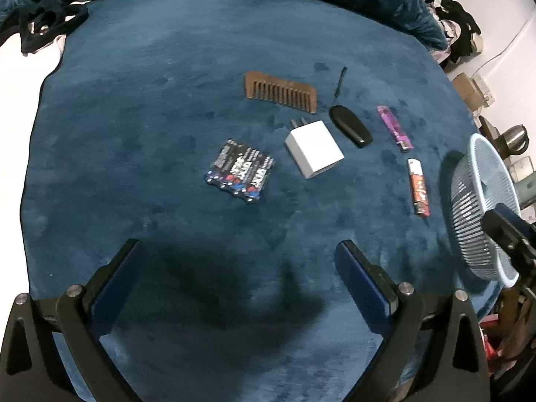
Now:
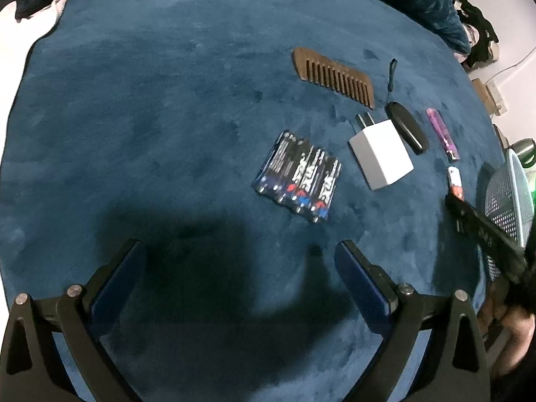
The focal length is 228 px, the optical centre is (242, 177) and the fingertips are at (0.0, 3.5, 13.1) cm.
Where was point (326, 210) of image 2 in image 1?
[257, 193]
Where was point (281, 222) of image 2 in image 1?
[223, 202]
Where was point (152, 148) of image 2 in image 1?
[134, 157]
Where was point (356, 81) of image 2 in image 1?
[300, 93]
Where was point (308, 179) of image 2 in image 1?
[243, 171]
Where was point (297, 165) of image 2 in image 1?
[234, 162]
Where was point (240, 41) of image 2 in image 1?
[200, 72]
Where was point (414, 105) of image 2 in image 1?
[364, 106]
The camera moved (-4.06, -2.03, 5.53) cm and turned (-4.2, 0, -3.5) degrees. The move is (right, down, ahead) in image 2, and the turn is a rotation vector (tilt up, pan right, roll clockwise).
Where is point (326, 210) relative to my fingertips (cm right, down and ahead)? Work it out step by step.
In image 1: (257, 193)
Lens distortion: small
Without the rotation = (257, 193) rotated by (4.2, 0, 3.5) degrees = (256, 177)
Parallax in x = 256 - 326 = -70 px
Pixels from centre = 256 - 242 = 14 px
Depth = (focal length * move right - pixels from centre * move ahead) / parallax = (228 * (-4.06) - 14 * 5.53) / (-70) = (-925.68 - 77.42) / (-70) = -1003.1 / (-70) = 14.3 cm
Right of the camera: about 5.6 cm
Down from the camera: about 2.2 cm
From the fingertips = (right, down, depth) - fingertips = (5.6, 2.2, 14.3) - (0.0, 3.5, 13.1) = (5.6, -1.3, 1.2) cm
Between the fingers? no
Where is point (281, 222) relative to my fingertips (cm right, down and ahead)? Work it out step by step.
In image 1: (223, 202)
Lens distortion: small
Without the rotation = (223, 202) rotated by (4.2, 0, 3.5) degrees = (222, 184)
Parallax in x = 222 - 281 = -59 px
Pixels from centre = 222 - 242 = -20 px
Depth = (focal length * move right - pixels from centre * move ahead) / parallax = (228 * (-4.06) - (-20) * 5.53) / (-59) = (-925.68 - (-110.6)) / (-59) = -815.08 / (-59) = 13.8 cm
Right of the camera = (x - centre x) * depth / focal length = (281 - 242) * 13.8 / 228 = 2.4 cm
Down from the camera = (y - centre y) * depth / focal length = (222 - 177) * 13.8 / 228 = 2.7 cm
From the fingertips = (right, down, depth) - fingertips = (2.4, 2.7, 13.8) - (0.0, 3.5, 13.1) = (2.4, -0.8, 0.7) cm
Between the fingers? maybe
